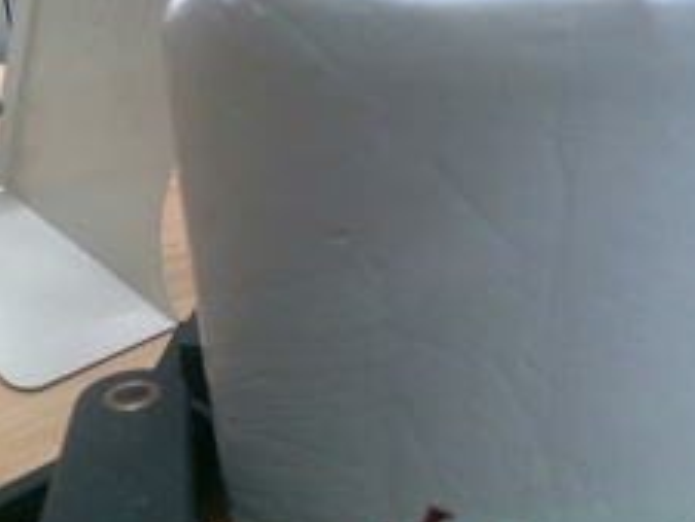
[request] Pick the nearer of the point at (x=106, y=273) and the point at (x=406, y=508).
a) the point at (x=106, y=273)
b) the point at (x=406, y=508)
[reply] b
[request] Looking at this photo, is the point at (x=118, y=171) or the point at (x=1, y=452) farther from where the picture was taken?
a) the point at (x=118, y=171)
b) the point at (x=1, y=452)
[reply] a
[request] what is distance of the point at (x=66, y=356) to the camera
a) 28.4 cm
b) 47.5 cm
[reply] a
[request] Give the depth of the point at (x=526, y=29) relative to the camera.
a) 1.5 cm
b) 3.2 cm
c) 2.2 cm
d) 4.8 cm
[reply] d
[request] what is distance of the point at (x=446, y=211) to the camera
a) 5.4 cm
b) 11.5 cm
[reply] a
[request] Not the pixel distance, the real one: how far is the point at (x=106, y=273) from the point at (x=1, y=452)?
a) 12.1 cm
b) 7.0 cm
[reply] a
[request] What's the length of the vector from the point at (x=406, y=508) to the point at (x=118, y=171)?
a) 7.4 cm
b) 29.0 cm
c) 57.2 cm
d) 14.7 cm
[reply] b
